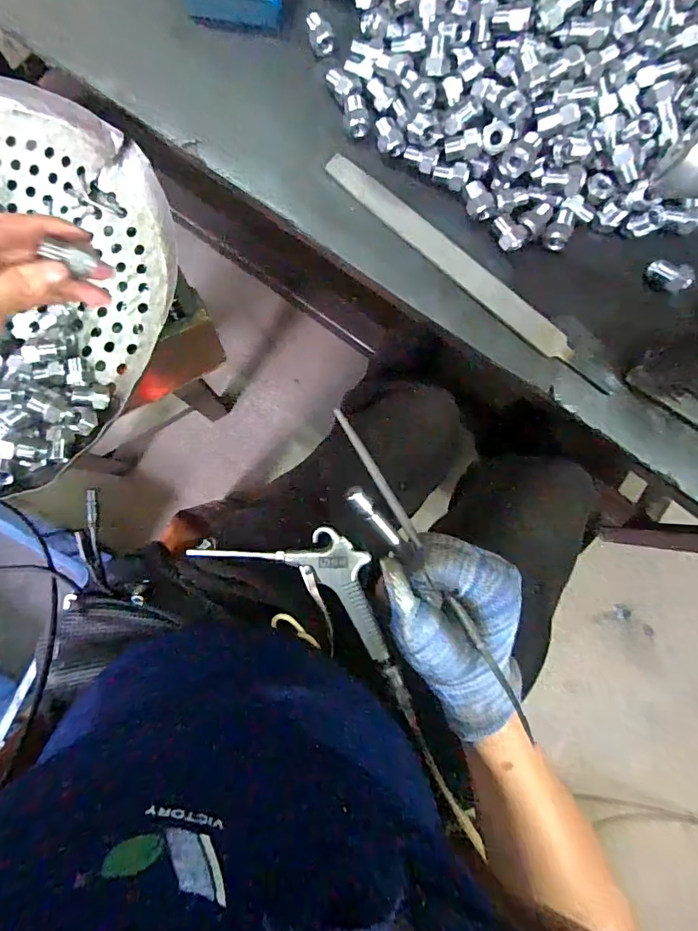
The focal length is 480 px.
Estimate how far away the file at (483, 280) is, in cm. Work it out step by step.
Endpoints: (325, 170), (618, 382)
Actual span ≈ 30.4 cm
Span in pixels = √((618 − 325)² + (382 − 170)²) = 362 px
Distance from the camera = focal length × actual span ÷ span in pixels = 480 × 30.4 ÷ 362 = 40.3 cm
